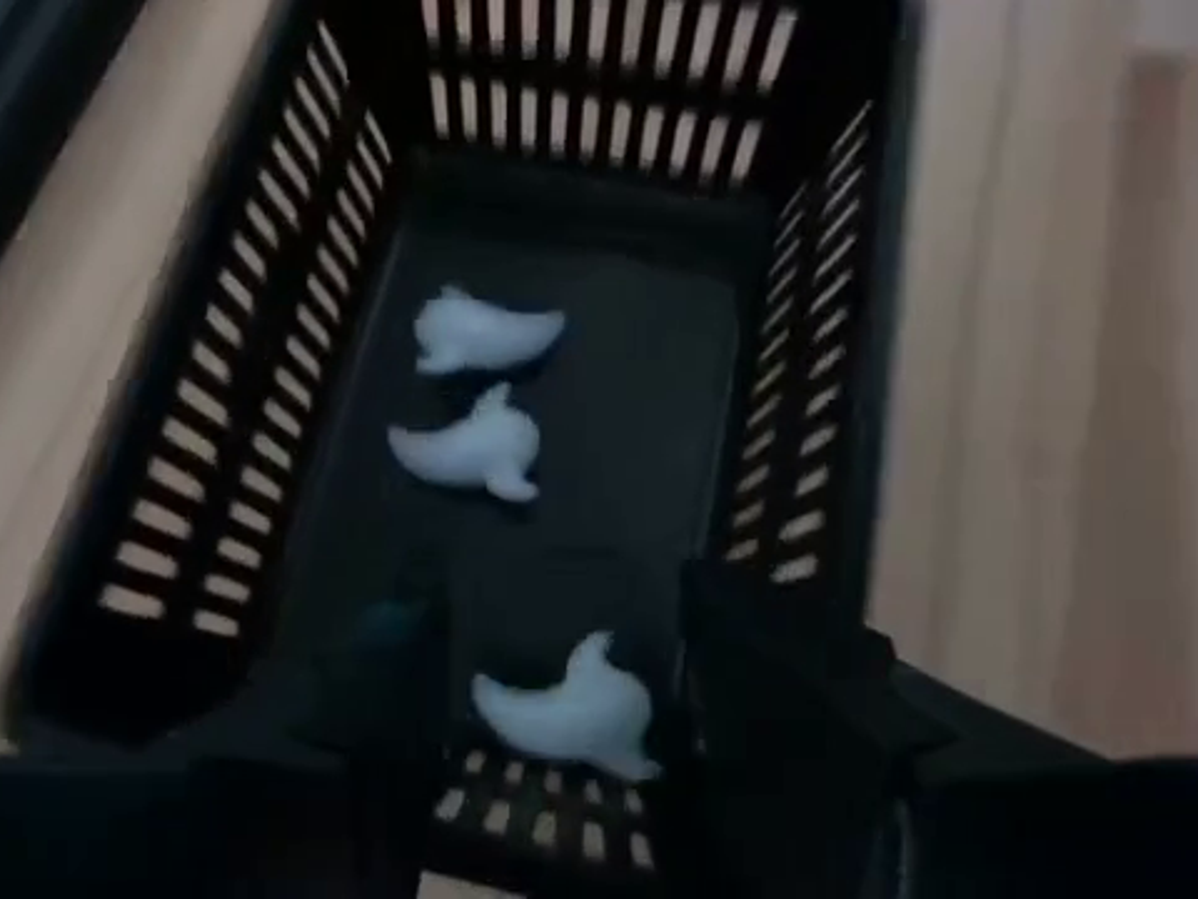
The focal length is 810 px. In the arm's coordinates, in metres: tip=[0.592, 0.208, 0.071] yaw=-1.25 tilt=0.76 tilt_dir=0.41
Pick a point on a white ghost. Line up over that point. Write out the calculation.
White ghost: at (575, 722)
Where the gripper would land: (589, 657)
Offset right in the picture ≈ -0.003 m
Offset up in the picture ≈ -0.012 m
Picture right, in the arm's axes = (cos(yaw), sin(yaw)) = (cos(-1.25), sin(-1.25)) = (0.315, -0.949)
Picture up, in the arm's axes = (-sin(yaw), cos(yaw)) = (0.949, 0.315)
Move = offset right × picture right + offset up × picture up = -0.003 × (0.315, -0.949) + (-0.012) × (0.949, 0.315) = (-0.012, -0.001) m
Goal = tip + move = (0.592, 0.208) + (-0.012, -0.001) = (0.580, 0.207) m
Distance to move = √((-0.012)² + (-0.001)²) = 0.012 m
Already lined up (within 0.02 m)? 0.012 < 0.02, so yes
